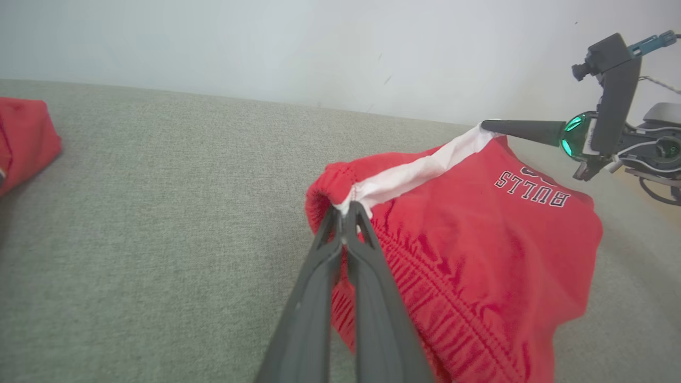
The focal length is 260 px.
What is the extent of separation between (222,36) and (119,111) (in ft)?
0.722

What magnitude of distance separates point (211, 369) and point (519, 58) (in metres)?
0.708

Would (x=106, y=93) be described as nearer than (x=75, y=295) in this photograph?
No

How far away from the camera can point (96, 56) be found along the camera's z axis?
331 mm

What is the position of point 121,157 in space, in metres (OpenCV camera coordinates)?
(-0.155, -0.033, 0.176)

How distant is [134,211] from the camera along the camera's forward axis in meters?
0.150

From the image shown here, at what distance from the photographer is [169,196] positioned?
165 millimetres

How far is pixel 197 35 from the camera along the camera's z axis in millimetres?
352

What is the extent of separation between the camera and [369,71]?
45.8 cm

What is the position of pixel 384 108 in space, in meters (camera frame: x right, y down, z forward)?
(0.092, -0.195, 0.521)

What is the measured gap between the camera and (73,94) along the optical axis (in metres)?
0.216

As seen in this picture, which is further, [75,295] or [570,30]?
[570,30]

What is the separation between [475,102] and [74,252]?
0.681m

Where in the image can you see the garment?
(478, 240)

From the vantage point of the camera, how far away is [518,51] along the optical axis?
1.674 ft

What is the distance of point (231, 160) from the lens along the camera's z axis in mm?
204

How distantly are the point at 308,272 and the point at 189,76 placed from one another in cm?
43.7

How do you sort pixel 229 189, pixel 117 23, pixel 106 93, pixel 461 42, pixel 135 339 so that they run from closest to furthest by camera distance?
pixel 135 339 < pixel 229 189 < pixel 106 93 < pixel 117 23 < pixel 461 42
